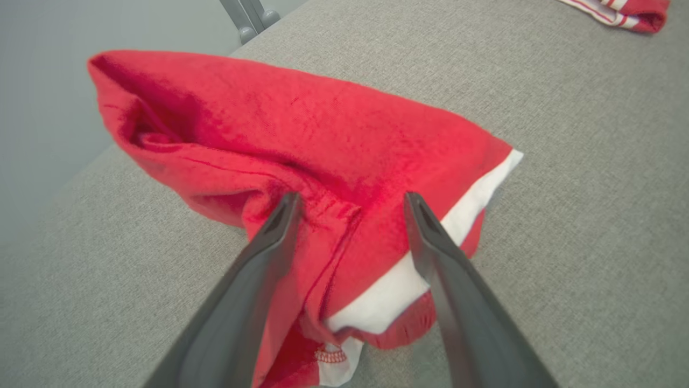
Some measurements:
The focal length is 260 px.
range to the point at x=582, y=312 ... 145 millimetres
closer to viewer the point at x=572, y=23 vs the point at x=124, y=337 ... the point at x=124, y=337
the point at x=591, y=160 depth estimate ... 172 millimetres
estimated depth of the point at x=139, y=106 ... 97 millimetres
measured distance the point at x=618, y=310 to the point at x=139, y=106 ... 263 millimetres
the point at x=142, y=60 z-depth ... 98 millimetres
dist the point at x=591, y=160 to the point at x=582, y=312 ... 99 millimetres
